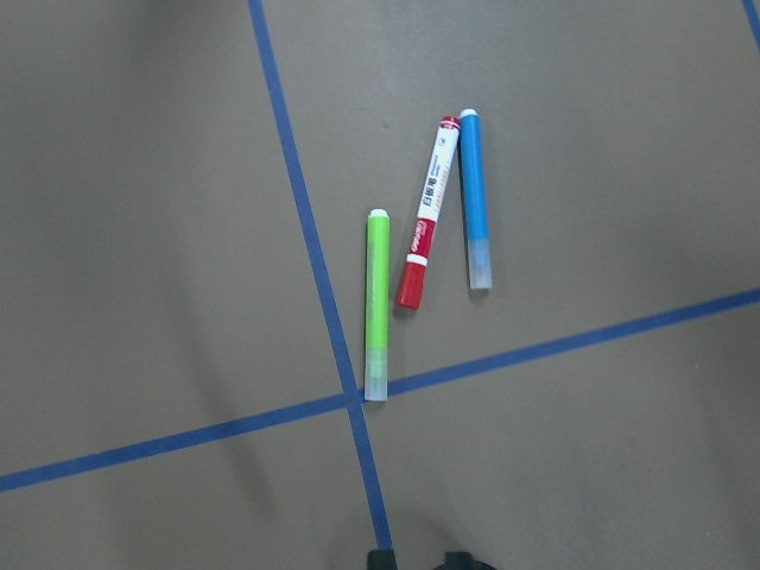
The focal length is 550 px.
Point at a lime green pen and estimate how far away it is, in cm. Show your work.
Pixel: (378, 222)
Edge pixels: (375, 400), (378, 209)
Apparent size = √((378 − 375)² + (400 − 209)²) = 191 px
Actual size ≈ 13.4 cm
Distance from the camera = focal length × actual size ÷ apparent size = 550 × 13.4 ÷ 191 = 38.6 cm
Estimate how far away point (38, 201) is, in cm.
38.4
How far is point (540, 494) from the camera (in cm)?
38.5
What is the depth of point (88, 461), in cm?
36.3
